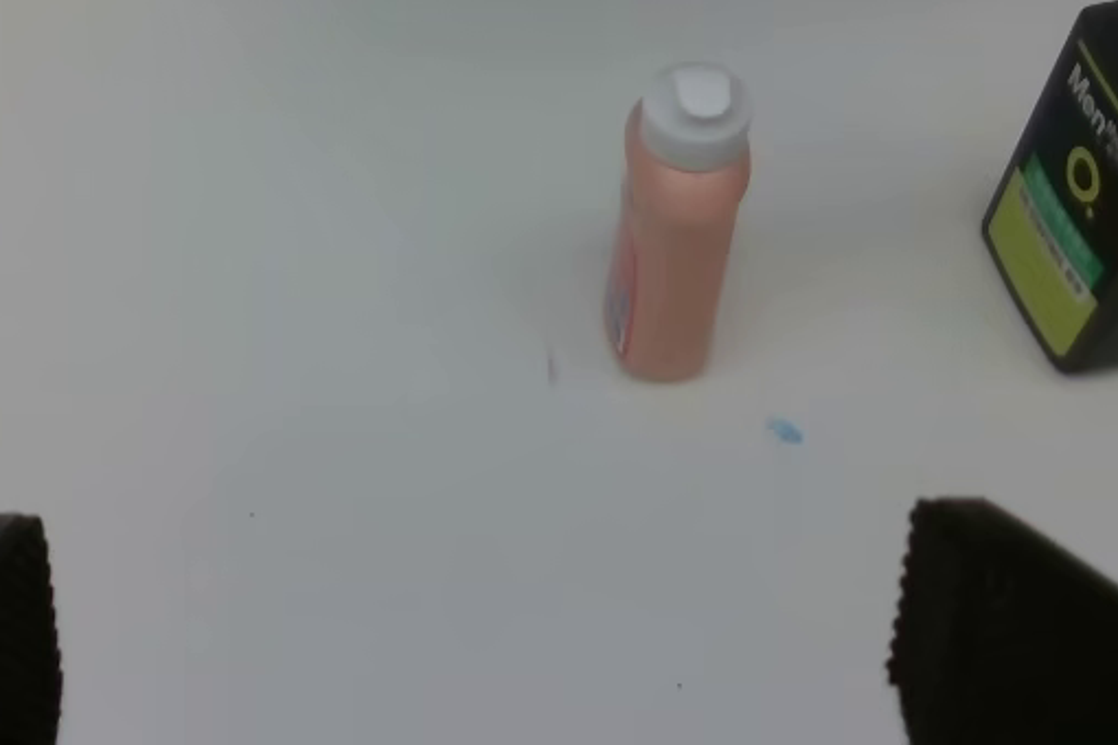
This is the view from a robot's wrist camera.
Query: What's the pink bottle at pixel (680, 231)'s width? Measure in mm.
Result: 32 mm
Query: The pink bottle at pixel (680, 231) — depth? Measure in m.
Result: 0.358 m
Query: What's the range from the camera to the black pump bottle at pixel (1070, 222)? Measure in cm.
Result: 38.9 cm
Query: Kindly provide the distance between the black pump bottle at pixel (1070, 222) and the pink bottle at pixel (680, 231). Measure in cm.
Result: 12.2 cm
